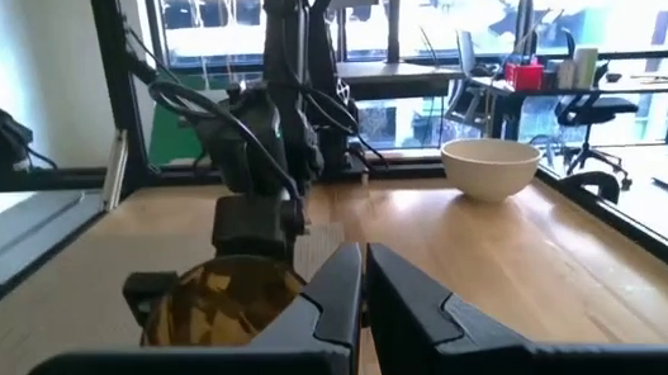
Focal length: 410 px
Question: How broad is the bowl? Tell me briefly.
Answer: About 12.9 centimeters, judging by the image.

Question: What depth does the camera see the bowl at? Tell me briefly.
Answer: It's about 60.6 centimeters away.

